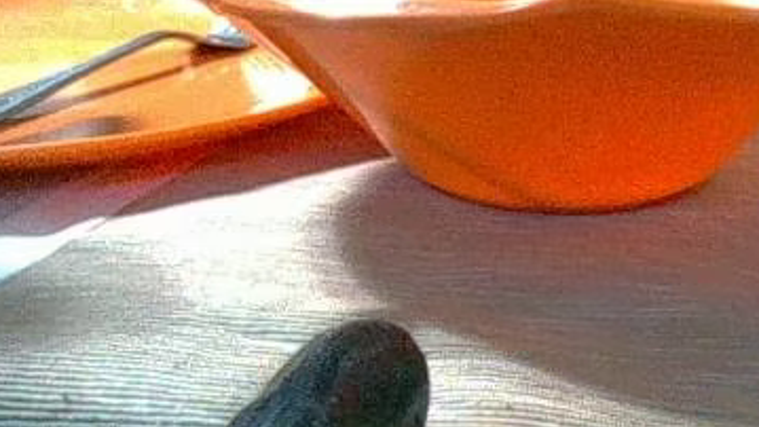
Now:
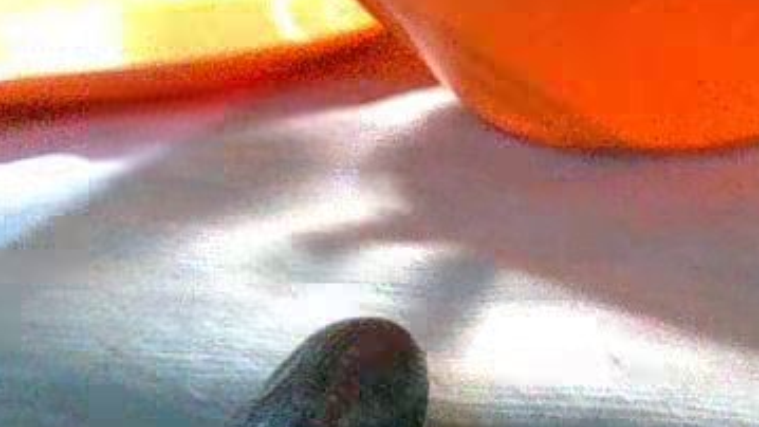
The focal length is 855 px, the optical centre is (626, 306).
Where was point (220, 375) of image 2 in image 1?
[164, 420]
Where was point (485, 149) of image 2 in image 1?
[422, 207]
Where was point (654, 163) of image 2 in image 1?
[578, 222]
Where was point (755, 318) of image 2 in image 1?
[657, 367]
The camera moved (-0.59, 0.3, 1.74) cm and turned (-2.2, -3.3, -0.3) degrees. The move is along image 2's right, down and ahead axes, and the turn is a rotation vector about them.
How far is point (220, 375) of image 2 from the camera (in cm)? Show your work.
Same point in image 1: (164, 420)
Lens distortion: small
With the camera's turn undone = (164, 420) rotated by (2.2, 3.3, 0.3) degrees = (227, 382)
Parallax in x = 227 - 220 = 7 px, too small to triangulate
Depth ≈ 11.8 cm
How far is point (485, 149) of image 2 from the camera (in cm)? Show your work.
Same point in image 1: (422, 207)
Lens distortion: small
With the camera's turn undone = (422, 207) rotated by (2.2, 3.3, 0.3) degrees = (473, 174)
Parallax in y = 174 - 149 = 25 px
Pixels from centre = 174 - 306 = -132 px
Depth = (focal length * move down - pixels from centre * move ahead) / parallax = (855 * 0.3 - (-132) * 1.74) / 25 = (256.5 - (-229.68)) / 25 = 486.18 / 25 = 19.4 cm
